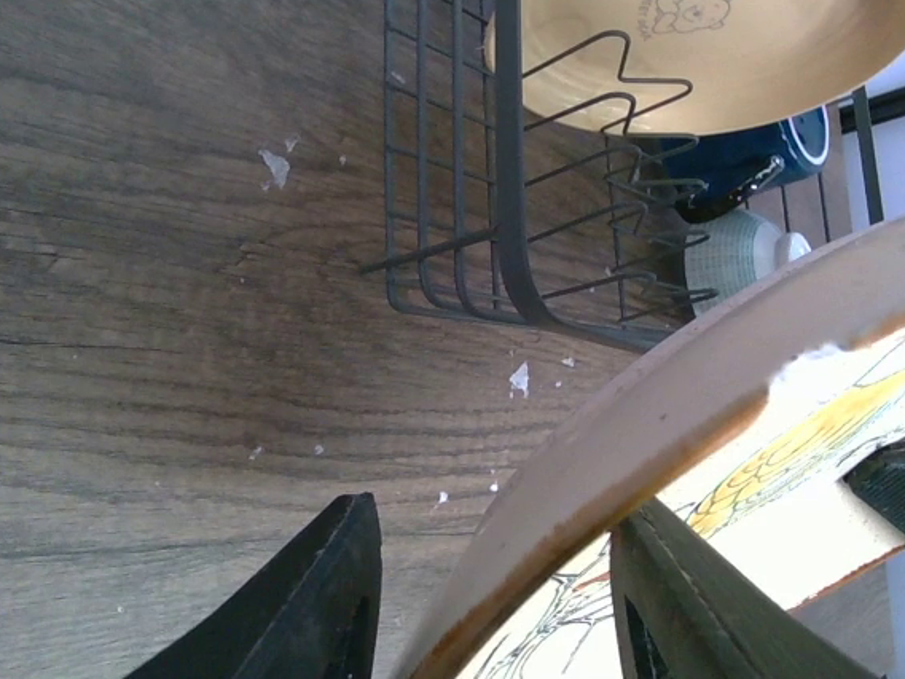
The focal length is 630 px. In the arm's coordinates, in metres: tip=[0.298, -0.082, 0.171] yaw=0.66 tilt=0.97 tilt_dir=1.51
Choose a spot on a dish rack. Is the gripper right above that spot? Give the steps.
Dish rack: pixel (505, 155)
Spot straight below the gripper: (162, 487)
Error right in the image ~ 0.051 m
Error up in the image ~ 0.096 m
Image right, in the arm's axes = (cos(yaw), sin(yaw)) = (cos(0.66), sin(0.66)) = (0.790, 0.613)
Image up, in the arm's axes = (-sin(yaw), cos(yaw)) = (-0.613, 0.790)
Move = error right * image right + error up * image up = 0.051 * (0.790, 0.613) + 0.096 * (-0.613, 0.790) = (-0.019, 0.107) m
New position = tip + move = (0.298, -0.082) + (-0.019, 0.107) = (0.279, 0.025) m
Distance to move = sqrt((-0.019)**2 + 0.107**2) = 0.109 m
Lined up (within 0.02 m)? 0.109 >= 0.02, so no
